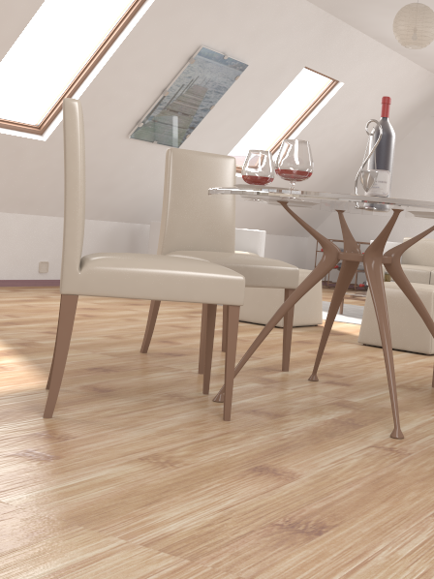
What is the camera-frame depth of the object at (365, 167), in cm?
327.3
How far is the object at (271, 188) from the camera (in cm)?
312.6
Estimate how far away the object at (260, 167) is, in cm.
346.0
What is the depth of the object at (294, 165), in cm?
297.0
